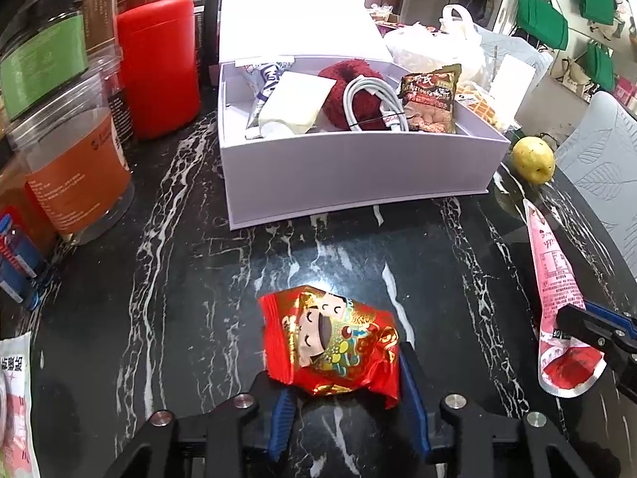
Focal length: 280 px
> Is the breadth of the red snack packet at [329, 341] smaller than 10 centimetres? Return JSON.
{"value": true}
> What's the z-distance of the black marble table at [201, 331] from the camera? Answer in centimetres. Roughly is fine. Return JSON.
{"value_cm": 13}
> Is the pink pouch at [551, 267] or the red snack packet at [329, 341] the nearer one? Return JSON.
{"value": "red snack packet"}
